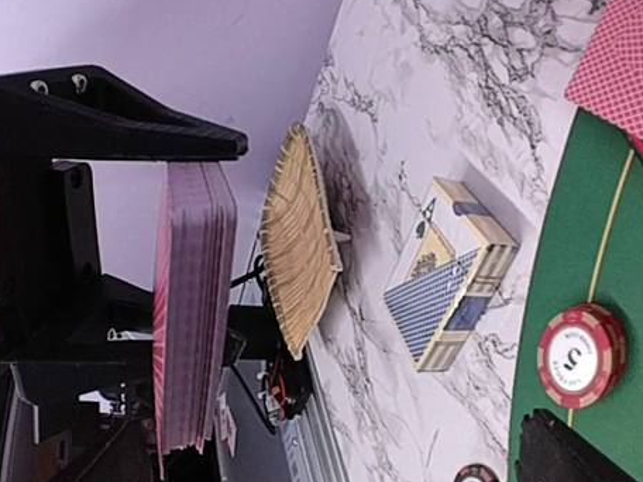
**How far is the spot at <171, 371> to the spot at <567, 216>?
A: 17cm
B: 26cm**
A

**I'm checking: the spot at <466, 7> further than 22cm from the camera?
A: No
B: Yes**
B

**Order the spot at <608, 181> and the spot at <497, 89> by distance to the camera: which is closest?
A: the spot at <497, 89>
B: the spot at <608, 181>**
B

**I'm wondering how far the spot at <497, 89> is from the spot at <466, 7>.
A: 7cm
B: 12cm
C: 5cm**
A

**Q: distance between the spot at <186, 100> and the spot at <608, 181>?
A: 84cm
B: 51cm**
B

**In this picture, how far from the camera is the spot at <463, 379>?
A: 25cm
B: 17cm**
A

